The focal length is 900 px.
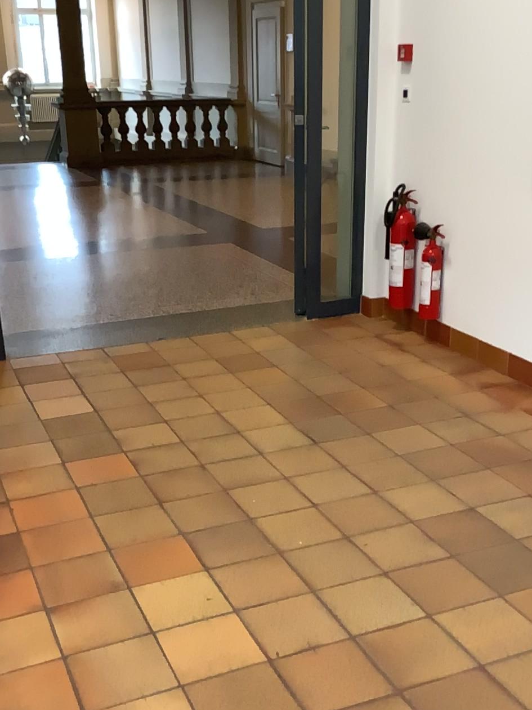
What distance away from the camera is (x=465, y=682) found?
2268 mm

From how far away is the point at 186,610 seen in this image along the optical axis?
2592 millimetres

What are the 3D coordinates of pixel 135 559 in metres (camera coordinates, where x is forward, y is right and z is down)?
(2.86, -0.42, 0.66)

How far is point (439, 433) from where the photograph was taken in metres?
3.81

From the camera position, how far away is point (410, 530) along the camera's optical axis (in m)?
3.03

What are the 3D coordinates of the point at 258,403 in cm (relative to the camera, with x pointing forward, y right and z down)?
(414, -3, 23)

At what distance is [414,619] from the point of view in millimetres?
2537

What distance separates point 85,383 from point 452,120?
230 cm

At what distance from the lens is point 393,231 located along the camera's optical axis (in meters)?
4.96

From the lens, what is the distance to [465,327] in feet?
15.8

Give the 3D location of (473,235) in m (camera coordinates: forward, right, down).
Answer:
(4.63, 1.07, -0.61)

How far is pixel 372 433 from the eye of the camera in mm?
3820

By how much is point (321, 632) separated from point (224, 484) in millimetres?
989

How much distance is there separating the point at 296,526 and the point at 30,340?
246cm

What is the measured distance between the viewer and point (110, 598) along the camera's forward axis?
104 inches
